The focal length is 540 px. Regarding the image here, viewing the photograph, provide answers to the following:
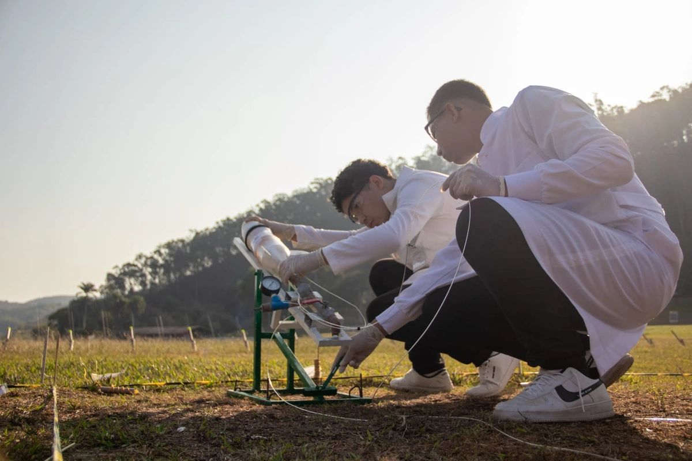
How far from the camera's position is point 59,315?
4769cm

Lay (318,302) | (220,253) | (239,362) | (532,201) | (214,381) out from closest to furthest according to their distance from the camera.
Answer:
(532,201)
(318,302)
(214,381)
(239,362)
(220,253)

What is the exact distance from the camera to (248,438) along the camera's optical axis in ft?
7.14

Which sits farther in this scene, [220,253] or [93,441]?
[220,253]

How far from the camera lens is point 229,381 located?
4.19 metres

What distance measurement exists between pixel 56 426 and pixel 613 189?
8.16 feet

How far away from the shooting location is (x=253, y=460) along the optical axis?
182 cm

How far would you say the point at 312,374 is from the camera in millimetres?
4594

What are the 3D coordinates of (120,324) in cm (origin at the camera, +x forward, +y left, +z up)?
(5531, 2305, -965)

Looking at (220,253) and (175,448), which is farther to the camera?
(220,253)

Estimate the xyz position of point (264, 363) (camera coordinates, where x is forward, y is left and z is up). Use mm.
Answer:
(6141, 927, -1510)

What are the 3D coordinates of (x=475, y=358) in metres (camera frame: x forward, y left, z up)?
(3.48, -0.83, -0.82)

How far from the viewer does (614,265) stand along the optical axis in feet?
7.29

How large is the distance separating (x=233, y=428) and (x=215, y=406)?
0.69 metres

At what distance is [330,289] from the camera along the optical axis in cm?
4984

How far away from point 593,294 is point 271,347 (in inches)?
230

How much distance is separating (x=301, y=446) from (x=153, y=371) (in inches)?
124

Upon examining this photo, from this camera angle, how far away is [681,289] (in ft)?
115

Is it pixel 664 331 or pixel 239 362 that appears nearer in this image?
pixel 239 362

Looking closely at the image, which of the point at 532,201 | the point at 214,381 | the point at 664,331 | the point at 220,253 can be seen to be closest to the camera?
the point at 532,201

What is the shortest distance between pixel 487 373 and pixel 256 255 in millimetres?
1932

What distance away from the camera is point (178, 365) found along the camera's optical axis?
5254mm

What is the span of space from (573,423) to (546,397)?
0.14 meters
